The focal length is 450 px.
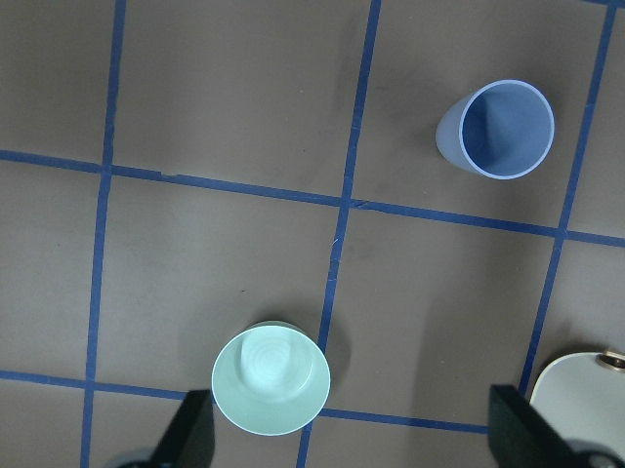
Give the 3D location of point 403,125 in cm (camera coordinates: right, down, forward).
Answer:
(9.1, -11.2, 46.0)

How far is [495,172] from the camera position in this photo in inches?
16.06

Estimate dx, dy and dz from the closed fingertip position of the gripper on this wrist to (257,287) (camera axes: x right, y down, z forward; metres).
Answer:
(-0.072, -0.003, 0.322)

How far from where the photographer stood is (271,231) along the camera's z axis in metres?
0.47

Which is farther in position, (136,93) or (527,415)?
(136,93)

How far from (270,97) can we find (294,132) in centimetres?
4.0

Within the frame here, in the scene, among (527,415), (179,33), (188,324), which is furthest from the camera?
(188,324)

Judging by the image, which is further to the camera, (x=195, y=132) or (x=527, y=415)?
(x=195, y=132)

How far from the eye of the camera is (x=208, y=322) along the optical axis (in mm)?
486

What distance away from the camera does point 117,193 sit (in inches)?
18.08

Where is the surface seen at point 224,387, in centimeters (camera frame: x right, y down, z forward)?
(-9.3, 15.9, 47.2)

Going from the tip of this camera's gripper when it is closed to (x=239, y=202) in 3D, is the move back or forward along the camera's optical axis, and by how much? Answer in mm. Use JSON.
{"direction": "forward", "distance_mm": 306}

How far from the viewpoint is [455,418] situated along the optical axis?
519mm

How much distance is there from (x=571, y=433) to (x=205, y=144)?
0.52 meters

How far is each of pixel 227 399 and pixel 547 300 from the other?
1.186 ft

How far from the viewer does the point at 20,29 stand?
431 mm

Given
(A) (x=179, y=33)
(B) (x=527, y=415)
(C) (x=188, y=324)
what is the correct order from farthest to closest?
(C) (x=188, y=324) → (A) (x=179, y=33) → (B) (x=527, y=415)

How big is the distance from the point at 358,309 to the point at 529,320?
0.627 feet

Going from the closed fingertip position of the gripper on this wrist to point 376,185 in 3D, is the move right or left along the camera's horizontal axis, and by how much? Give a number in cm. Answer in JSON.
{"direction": "right", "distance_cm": 5.3}

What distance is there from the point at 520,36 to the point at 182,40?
332 millimetres

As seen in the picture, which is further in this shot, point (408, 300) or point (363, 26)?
point (408, 300)

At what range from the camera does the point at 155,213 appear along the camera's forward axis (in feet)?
1.52

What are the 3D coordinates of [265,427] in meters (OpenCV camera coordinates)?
(-0.050, 0.199, 0.469)

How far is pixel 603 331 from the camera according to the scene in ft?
1.67

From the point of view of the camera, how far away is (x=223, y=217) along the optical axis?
0.47 metres

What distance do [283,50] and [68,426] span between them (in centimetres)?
46.5

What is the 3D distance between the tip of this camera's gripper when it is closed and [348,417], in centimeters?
38.4
